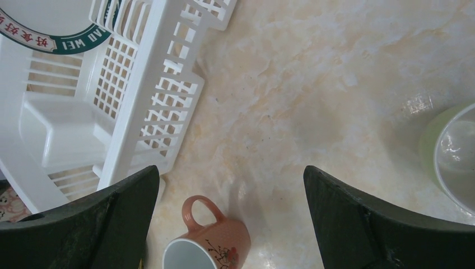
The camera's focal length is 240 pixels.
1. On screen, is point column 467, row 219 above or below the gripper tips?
Below
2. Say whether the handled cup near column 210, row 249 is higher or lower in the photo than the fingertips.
Lower
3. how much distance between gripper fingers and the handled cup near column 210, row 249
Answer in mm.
145 mm
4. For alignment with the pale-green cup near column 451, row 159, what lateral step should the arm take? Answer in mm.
Right by 207 mm
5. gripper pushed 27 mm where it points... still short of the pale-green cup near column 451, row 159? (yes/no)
Yes
